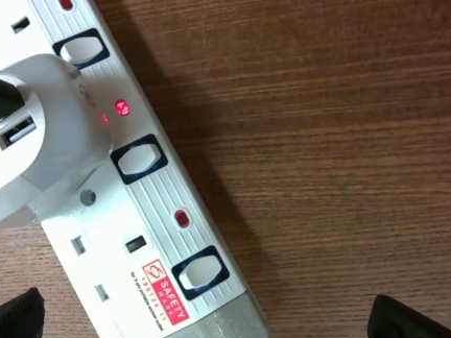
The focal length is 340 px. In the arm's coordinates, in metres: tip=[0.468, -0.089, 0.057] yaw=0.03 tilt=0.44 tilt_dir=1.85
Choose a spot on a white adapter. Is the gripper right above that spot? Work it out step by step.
White adapter: pixel (74, 165)
Going straight down, the gripper lands at: (218, 272)
Offset right in the image: about -0.049 m
Offset up in the image: about 0.042 m
Image right, in the arm's axes = (cos(yaw), sin(yaw)) = (cos(0.03), sin(0.03)) = (1.000, 0.030)
Image up, in the arm's axes = (-sin(yaw), cos(yaw)) = (-0.030, 1.000)
Move = offset right * image right + offset up * image up = -0.049 * (1.000, 0.030) + 0.042 * (-0.030, 1.000) = (-0.050, 0.041) m
Target = tip + move = (0.468, -0.089) + (-0.050, 0.041) = (0.418, -0.048) m
Distance to move = sqrt((-0.050)^2 + 0.041^2) = 0.065 m
Lined up (within 0.02 m)? 0.065 >= 0.02, so no
